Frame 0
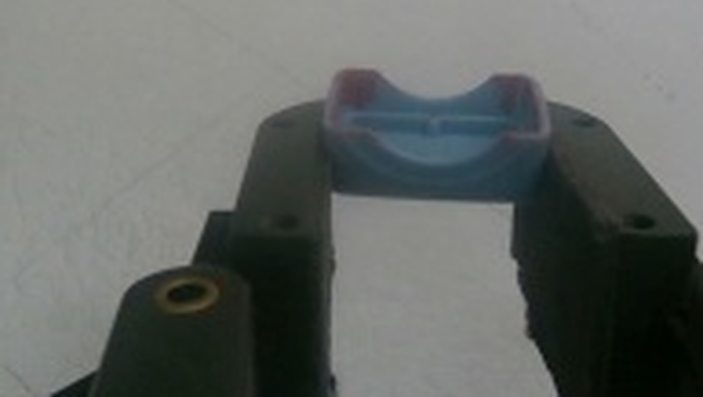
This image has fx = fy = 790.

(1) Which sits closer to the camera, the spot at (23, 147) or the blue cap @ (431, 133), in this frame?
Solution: Of the blue cap @ (431, 133) and the spot at (23, 147), the one nearer the lens is the blue cap @ (431, 133).
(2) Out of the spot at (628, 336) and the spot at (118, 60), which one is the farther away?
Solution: Of the two, the spot at (628, 336) and the spot at (118, 60), the farther is the spot at (118, 60).
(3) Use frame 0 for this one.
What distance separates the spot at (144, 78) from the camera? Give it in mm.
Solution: The spot at (144, 78) lies at roughly 184 mm from the camera.
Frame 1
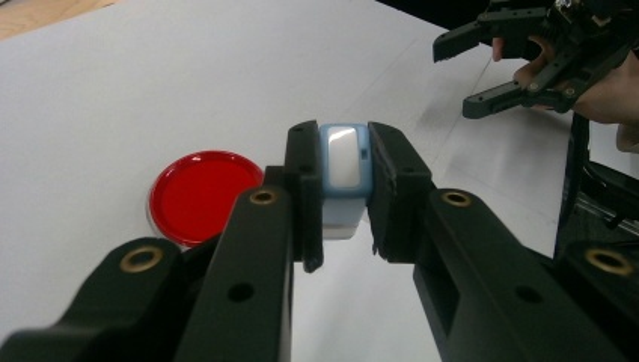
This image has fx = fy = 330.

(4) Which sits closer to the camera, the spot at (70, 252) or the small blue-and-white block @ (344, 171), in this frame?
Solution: Depth-wise, of the spot at (70, 252) and the small blue-and-white block @ (344, 171), the nearer is the small blue-and-white block @ (344, 171).
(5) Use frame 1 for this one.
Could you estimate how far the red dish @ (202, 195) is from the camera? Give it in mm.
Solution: Relative to the camera, the red dish @ (202, 195) sits at a depth of 216 mm.
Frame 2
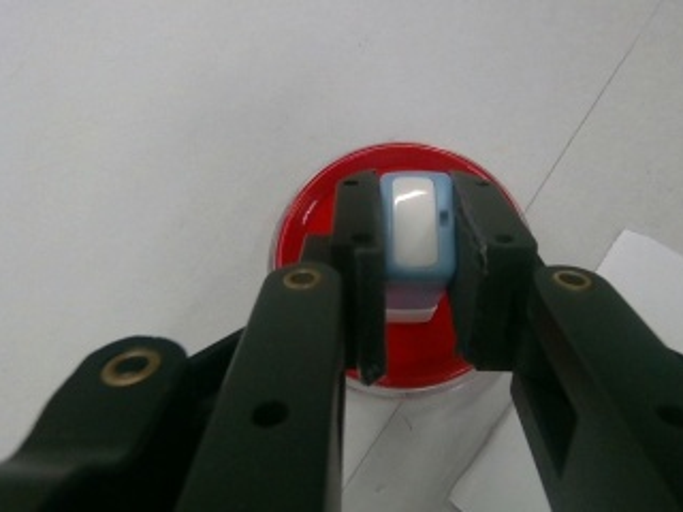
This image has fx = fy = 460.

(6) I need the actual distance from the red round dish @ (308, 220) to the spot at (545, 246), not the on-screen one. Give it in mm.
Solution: The segment joining the red round dish @ (308, 220) and the spot at (545, 246) has a length of 76 mm.
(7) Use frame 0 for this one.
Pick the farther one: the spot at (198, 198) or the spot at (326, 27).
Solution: Comparing the spot at (198, 198) with the spot at (326, 27), the object at greater depth is the spot at (326, 27).
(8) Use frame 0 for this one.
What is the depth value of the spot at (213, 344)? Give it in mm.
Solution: The picture puts the spot at (213, 344) at a depth of 62 mm.
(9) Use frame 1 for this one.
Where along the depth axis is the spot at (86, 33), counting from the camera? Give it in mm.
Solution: The spot at (86, 33) sits 320 mm from the camera.
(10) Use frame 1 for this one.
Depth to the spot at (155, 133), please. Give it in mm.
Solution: Seen from the camera, the spot at (155, 133) lies at a depth of 257 mm.
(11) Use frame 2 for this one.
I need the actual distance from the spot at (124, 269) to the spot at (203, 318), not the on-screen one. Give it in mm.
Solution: The actual distance between the spot at (124, 269) and the spot at (203, 318) is close to 33 mm.
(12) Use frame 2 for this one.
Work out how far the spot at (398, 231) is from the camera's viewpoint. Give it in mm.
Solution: The camera is separated from the spot at (398, 231) by 103 mm.
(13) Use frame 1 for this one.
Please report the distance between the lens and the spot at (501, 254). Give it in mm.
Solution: Seen from the camera, the spot at (501, 254) lies at a depth of 61 mm.
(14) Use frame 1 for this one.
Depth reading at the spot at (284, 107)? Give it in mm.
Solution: From the lens, the spot at (284, 107) is about 298 mm away.
